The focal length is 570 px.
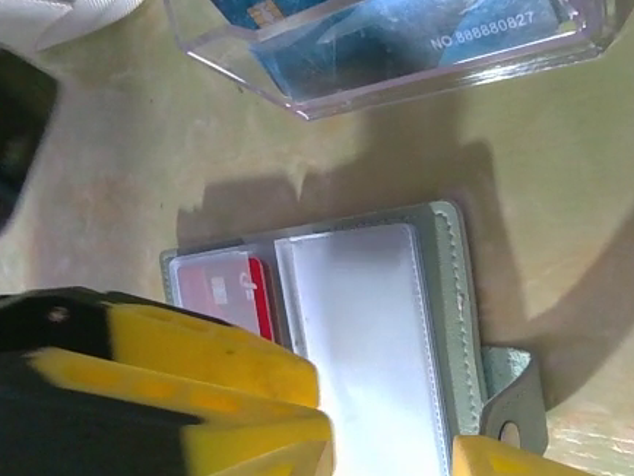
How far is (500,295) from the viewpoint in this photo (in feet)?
0.49

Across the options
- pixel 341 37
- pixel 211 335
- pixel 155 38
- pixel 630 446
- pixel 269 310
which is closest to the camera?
pixel 630 446

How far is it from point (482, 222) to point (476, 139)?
0.02 metres

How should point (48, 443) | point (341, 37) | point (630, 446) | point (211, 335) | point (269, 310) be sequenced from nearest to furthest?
point (48, 443) → point (630, 446) → point (341, 37) → point (211, 335) → point (269, 310)

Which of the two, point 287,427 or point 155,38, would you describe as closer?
point 287,427

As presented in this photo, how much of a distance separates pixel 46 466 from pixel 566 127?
127mm

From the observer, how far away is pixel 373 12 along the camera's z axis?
0.450 ft

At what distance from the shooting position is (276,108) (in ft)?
0.68

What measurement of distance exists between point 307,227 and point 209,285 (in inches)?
2.17

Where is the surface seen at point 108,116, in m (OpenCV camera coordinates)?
(-0.104, -0.061, 0.299)

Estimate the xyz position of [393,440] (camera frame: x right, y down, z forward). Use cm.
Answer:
(2.4, 6.2, 17.2)

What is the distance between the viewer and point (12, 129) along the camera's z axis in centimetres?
14.2

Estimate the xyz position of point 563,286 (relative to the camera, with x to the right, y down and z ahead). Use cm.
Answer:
(6.1, 1.2, 13.6)

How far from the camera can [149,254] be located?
287mm

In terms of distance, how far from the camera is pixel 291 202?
0.21 meters

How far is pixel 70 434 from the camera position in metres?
0.10

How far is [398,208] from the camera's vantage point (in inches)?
6.73

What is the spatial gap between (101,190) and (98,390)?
225mm

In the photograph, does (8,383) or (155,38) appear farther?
(155,38)

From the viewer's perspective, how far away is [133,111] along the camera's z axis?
281mm

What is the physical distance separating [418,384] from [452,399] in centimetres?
1.1

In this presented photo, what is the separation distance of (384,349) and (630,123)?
9.2 cm

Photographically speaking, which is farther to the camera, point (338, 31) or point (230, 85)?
point (230, 85)
